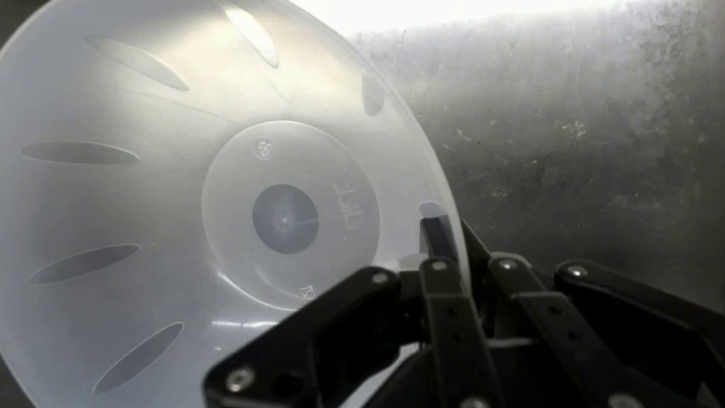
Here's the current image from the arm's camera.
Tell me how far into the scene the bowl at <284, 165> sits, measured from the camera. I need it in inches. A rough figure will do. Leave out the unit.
9

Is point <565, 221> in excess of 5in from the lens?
Yes.

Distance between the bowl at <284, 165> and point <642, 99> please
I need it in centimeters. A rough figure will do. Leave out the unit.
19

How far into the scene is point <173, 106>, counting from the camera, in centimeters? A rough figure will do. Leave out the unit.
21

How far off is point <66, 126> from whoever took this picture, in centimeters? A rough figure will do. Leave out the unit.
19

